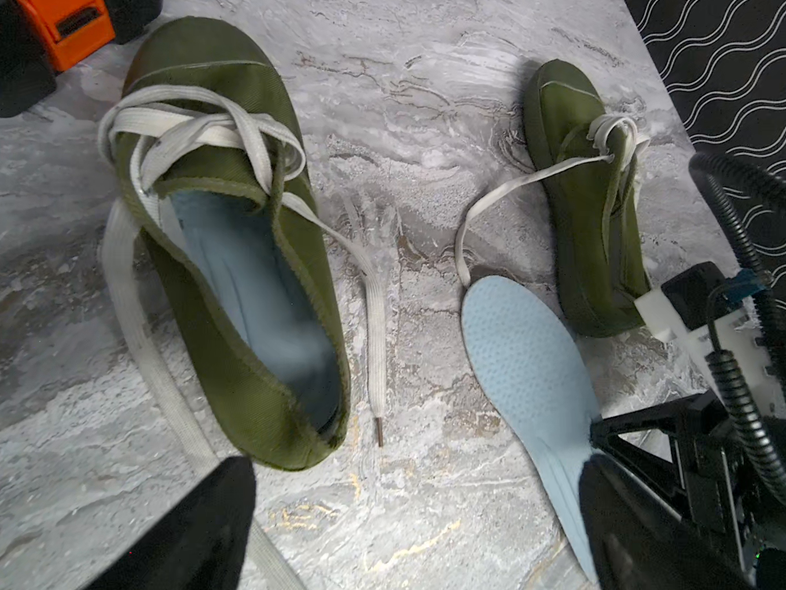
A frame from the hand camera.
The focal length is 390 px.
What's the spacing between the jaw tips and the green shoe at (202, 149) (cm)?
16.5
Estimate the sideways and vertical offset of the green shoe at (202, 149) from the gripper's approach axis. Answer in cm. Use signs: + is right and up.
[-10.1, 4.9]
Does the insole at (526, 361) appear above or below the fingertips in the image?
Above.
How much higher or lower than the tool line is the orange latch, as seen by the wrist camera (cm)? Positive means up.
10.7
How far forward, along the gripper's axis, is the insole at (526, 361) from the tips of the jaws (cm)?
19.1
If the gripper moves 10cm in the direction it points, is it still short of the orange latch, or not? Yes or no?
Yes.
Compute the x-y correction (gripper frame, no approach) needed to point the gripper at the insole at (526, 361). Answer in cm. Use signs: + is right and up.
[8.9, -12.8]
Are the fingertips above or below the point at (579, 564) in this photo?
Above.
